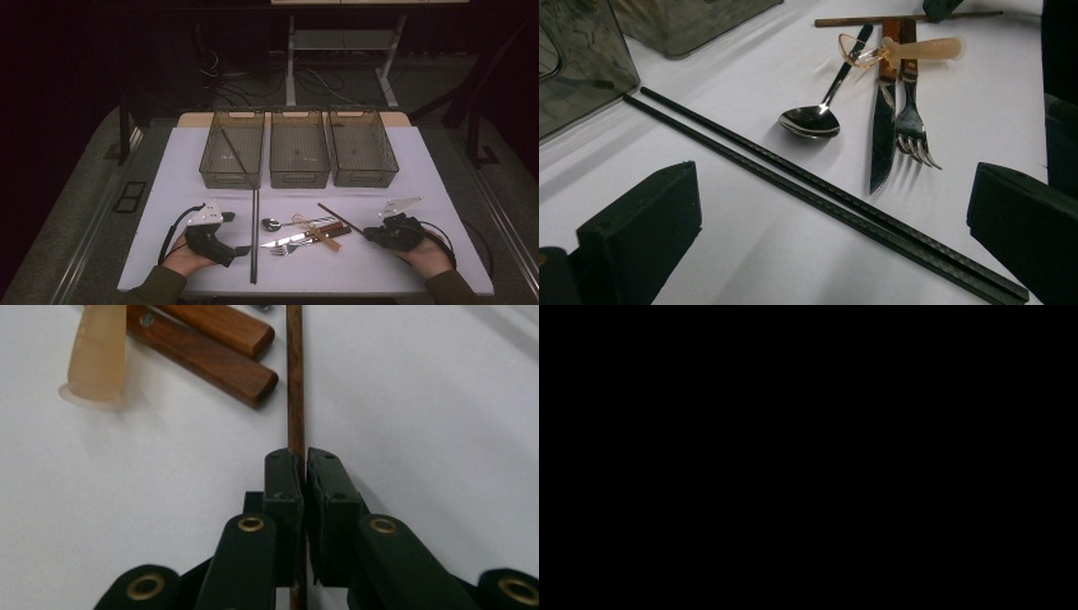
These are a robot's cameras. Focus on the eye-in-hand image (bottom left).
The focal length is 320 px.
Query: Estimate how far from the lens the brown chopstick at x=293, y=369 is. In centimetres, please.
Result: 12.5
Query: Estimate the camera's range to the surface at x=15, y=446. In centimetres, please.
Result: 12.4
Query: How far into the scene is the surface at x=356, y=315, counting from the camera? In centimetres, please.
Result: 13.7
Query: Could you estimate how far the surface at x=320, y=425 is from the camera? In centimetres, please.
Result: 12.1
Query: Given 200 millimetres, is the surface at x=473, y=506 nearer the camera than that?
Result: yes
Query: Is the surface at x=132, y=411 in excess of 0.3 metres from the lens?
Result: no
